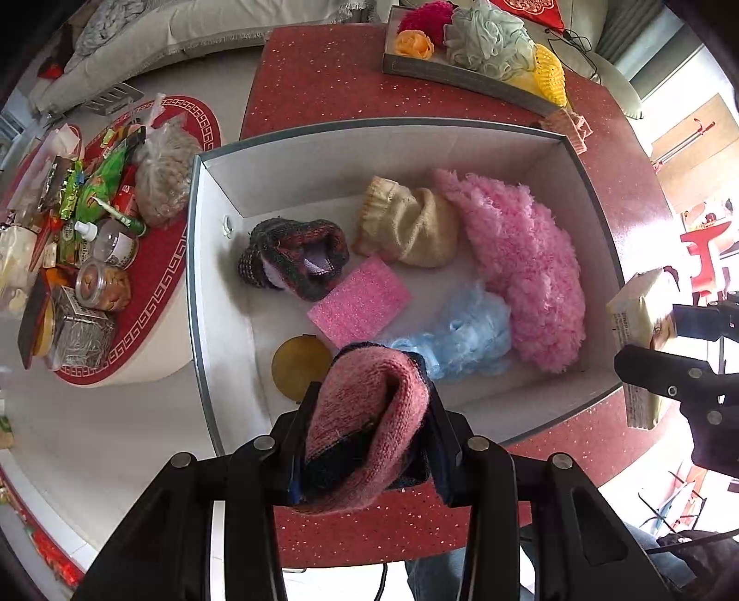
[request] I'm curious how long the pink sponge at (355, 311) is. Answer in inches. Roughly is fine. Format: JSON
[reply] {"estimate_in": 3}
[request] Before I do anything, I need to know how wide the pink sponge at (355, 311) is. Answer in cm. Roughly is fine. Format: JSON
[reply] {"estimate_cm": 5}
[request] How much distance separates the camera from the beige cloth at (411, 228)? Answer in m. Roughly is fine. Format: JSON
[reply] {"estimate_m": 0.19}
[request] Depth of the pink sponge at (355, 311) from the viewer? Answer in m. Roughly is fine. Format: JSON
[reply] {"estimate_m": 0.21}
